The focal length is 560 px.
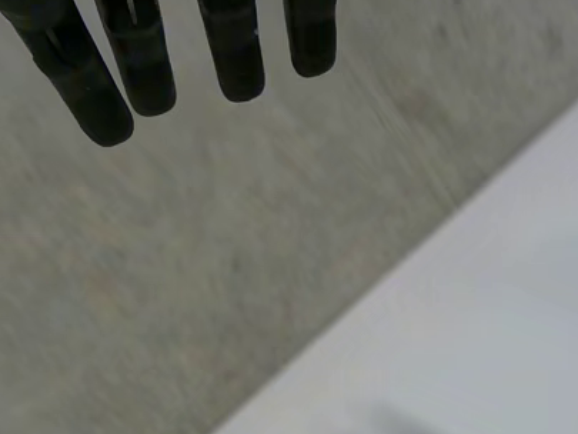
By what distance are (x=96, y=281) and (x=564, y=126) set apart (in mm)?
480

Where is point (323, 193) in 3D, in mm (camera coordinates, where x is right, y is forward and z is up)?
(32, 523, 21)

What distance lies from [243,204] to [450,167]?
215mm

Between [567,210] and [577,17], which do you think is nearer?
[567,210]

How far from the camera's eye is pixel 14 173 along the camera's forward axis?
0.454m

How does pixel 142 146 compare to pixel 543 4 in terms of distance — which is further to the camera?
pixel 543 4

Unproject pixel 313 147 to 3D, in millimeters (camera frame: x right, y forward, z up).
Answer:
(23, 522, 63)

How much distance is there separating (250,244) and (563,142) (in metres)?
0.323

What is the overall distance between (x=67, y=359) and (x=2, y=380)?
0.165 ft

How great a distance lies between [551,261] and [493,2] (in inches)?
12.74

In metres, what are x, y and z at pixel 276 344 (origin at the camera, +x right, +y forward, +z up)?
(-0.011, 0.503, -0.116)

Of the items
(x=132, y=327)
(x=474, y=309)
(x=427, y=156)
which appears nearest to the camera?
(x=474, y=309)

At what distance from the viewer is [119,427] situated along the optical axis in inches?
18.31

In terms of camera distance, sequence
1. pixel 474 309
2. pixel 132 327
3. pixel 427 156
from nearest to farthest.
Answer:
pixel 474 309 < pixel 132 327 < pixel 427 156

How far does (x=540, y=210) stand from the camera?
0.454 metres

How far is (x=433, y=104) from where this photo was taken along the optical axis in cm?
55.9

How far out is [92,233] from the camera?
467 millimetres

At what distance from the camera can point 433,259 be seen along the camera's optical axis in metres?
0.500

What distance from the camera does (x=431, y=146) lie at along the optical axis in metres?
0.556

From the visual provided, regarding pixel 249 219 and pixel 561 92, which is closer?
pixel 249 219

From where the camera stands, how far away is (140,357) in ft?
1.550

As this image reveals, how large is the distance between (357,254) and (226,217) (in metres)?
0.129

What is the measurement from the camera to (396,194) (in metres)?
0.543
